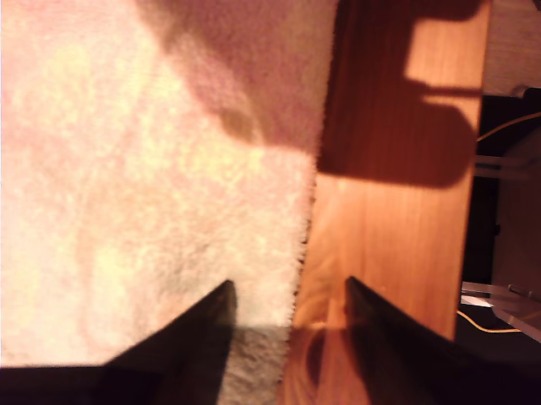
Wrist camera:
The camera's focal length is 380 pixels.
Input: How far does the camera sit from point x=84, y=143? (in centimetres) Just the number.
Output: 14.8
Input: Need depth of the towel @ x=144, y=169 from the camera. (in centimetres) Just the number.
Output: 14.5
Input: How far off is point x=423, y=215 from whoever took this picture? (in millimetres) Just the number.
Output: 134
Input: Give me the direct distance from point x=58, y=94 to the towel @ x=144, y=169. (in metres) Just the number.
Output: 0.047
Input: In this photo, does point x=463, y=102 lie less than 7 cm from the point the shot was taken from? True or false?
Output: false
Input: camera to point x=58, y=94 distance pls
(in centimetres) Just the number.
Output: 15.1
